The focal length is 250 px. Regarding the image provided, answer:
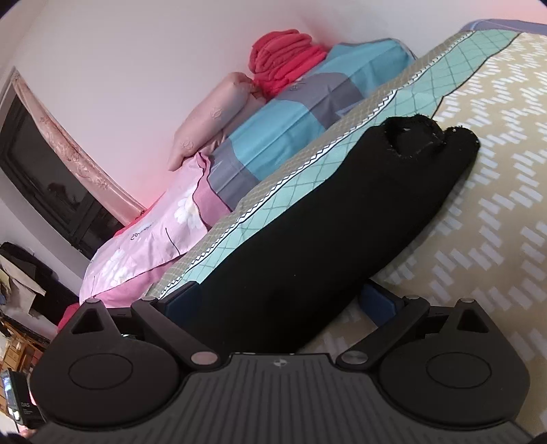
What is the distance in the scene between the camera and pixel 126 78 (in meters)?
1.016

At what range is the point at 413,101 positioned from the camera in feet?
0.673

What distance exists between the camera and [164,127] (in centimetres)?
119.9

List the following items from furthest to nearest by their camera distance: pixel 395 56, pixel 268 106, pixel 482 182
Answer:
pixel 268 106, pixel 395 56, pixel 482 182

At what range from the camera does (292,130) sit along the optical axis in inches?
27.45

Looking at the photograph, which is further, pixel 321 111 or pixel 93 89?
pixel 93 89

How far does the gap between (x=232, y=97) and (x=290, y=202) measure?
82.5cm

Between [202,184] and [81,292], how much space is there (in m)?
0.975

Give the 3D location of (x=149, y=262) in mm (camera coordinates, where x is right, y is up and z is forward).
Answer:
(-471, -152, 835)

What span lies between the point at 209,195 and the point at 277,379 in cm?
75.8

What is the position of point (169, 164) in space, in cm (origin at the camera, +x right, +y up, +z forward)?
(-49.0, 25.5, 104.5)

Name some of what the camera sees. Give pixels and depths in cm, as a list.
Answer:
- red folded blanket [284, 58]: 97.9 cm
- bed [496, 212]: 9.7 cm

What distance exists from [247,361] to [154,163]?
1.470m

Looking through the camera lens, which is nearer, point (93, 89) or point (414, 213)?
point (414, 213)

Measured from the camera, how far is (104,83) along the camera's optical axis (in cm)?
99.6

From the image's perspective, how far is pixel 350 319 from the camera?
0.133m

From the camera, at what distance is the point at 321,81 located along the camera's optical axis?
71.4 centimetres

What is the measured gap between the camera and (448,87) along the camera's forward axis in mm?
175
